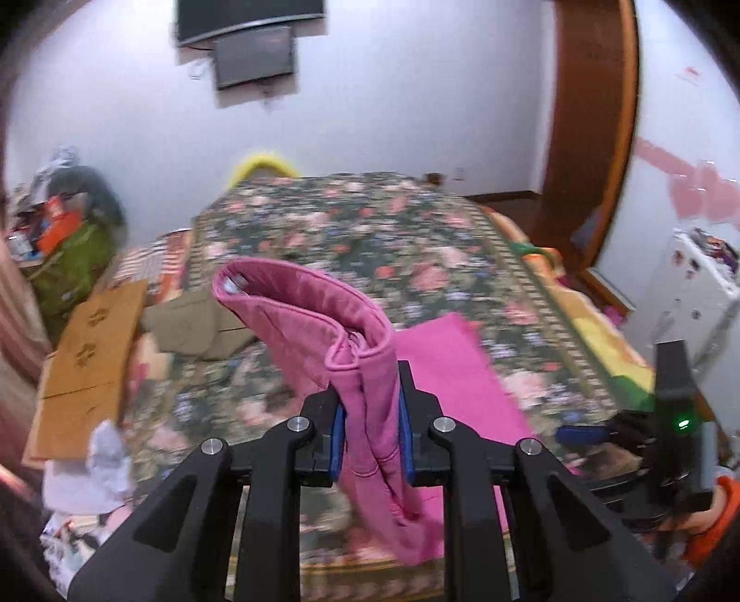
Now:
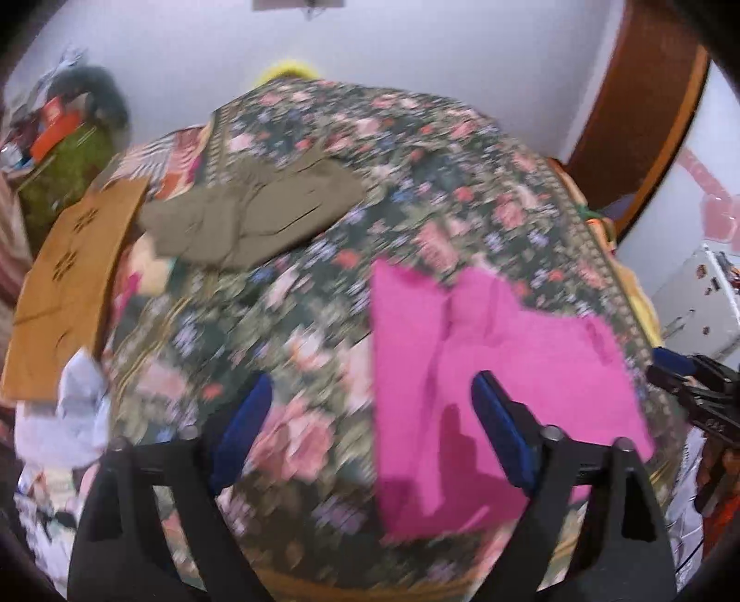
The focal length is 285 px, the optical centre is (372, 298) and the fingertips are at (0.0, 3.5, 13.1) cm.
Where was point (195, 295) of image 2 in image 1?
[190, 379]
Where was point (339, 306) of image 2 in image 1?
[276, 382]
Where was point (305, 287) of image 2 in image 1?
[256, 369]
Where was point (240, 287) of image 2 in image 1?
[222, 371]
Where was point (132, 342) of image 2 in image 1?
[145, 414]
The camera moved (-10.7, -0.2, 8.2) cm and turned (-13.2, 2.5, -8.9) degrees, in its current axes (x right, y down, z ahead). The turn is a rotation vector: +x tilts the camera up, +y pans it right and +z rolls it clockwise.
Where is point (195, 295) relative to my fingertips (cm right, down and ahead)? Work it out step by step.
Same point in image 1: (190, 379)
Lens distortion: too large to triangulate
Depth by eye ≈ 28.6 cm
Right of the camera ≈ -20.5 cm
Down from the camera ≈ -0.3 cm
Offset = (right, down, depth) − fingertips = (-20.5, -0.3, 28.6) − (0.0, 3.5, 13.1) = (-20.5, -3.8, 15.5) cm
Would the fingertips close on that exact spot? no
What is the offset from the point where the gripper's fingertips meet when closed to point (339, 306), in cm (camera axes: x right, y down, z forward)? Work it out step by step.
Same point in image 1: (276, 382)
Lens distortion: too large to triangulate
Depth by eye ≈ 24.2 cm
Right of the camera = (x − centre x) × depth ÷ focal length = (339 − 372) × 24.2 ÷ 285 = -2.8 cm
Down from the camera = (y − centre y) × depth ÷ focal length = (306 − 298) × 24.2 ÷ 285 = 0.7 cm
Offset = (right, down, depth) − fingertips = (-2.8, 0.7, 24.2) − (0.0, 3.5, 13.1) = (-2.8, -2.8, 11.1) cm
Would the fingertips close on that exact spot? no
